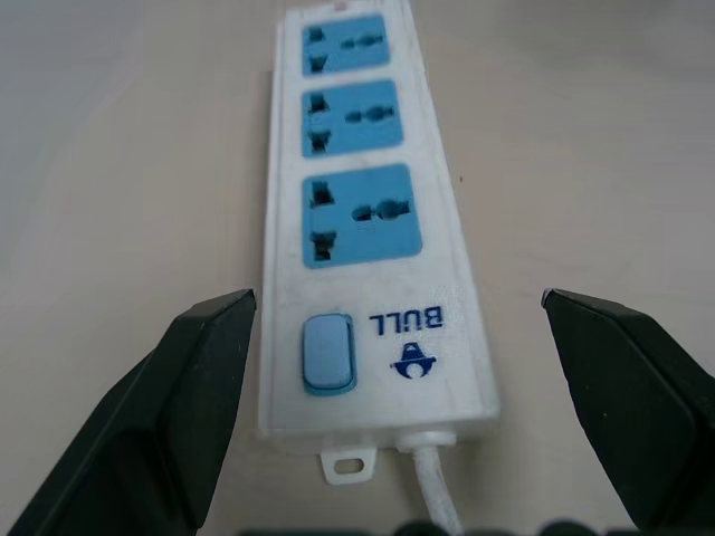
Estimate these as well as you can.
The small blue switch seen at x=330, y=353 is at a depth of 113 millimeters.
In this image, the depth of the spot at x=225, y=192 is roughly 187 millimeters.
Between the spot at x=677, y=347 and the spot at x=551, y=298, the more distant from the lens is the spot at x=551, y=298.
The Euclidean distance from the spot at x=327, y=373 to the small blue switch seen at x=330, y=353 measures 5 millimeters.
Between the spot at x=192, y=345 and the spot at x=344, y=298, the distance is 56 millimeters.
Comparing the spot at x=344, y=298 with the spot at x=192, y=345, the nearer to the camera is the spot at x=192, y=345.
In camera coordinates, the spot at x=592, y=305 has a depth of 87 millimeters.
